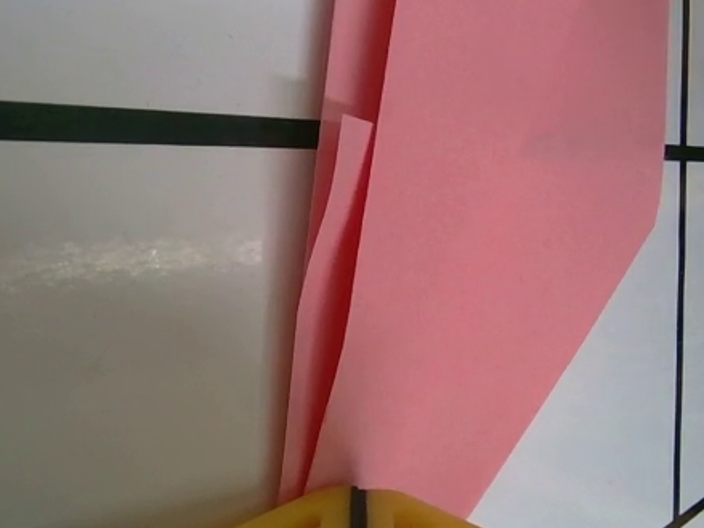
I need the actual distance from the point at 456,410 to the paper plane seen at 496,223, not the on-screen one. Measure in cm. Around 3.4 cm
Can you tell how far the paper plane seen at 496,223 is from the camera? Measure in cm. Around 11.5 cm
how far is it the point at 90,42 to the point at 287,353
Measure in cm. Around 4.5 cm
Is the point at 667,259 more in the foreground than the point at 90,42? No
